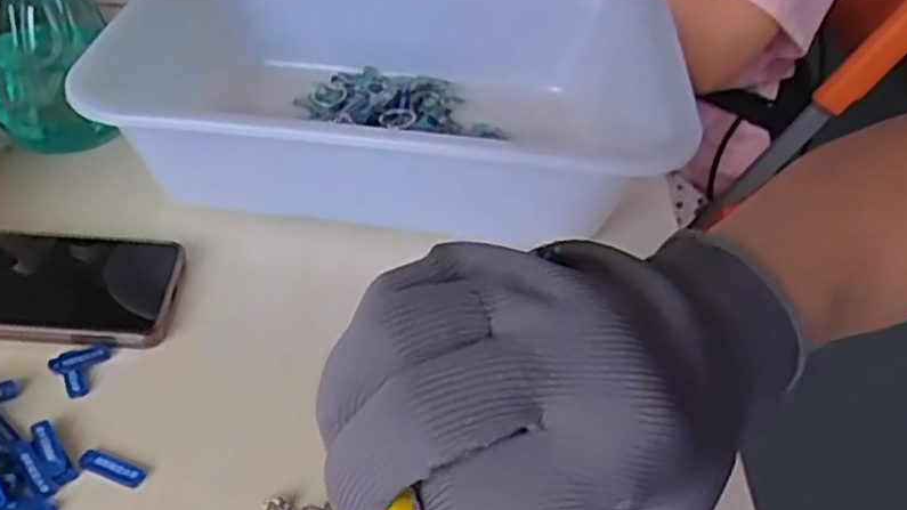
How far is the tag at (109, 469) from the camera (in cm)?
34.6
